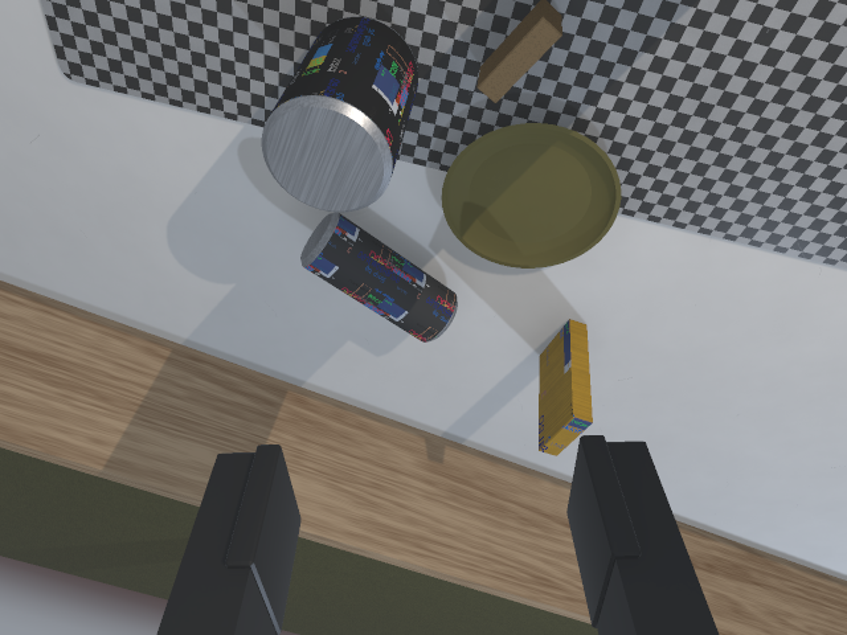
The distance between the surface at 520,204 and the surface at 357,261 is 13 cm.
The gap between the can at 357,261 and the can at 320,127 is 8 cm.
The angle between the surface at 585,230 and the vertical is 68°.
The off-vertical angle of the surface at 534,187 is 90°.
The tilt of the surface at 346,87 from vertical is 0°.
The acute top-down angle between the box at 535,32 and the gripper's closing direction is 50°.
